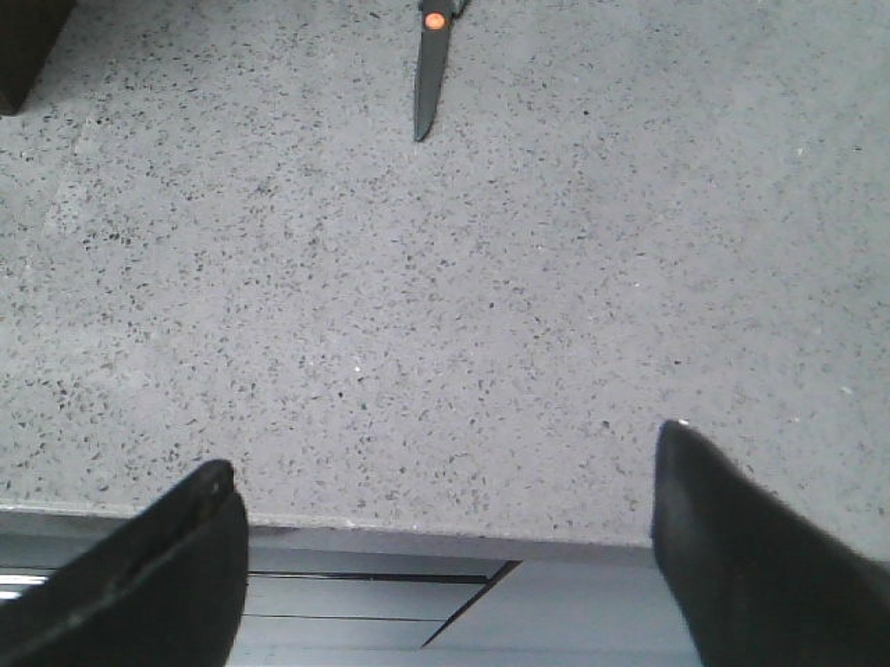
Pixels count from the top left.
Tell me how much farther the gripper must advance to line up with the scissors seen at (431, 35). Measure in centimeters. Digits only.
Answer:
29.9
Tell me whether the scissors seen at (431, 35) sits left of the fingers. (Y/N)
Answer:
Y.
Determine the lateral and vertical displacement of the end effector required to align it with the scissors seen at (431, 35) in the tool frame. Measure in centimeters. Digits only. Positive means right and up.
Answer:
-1.0, 8.3
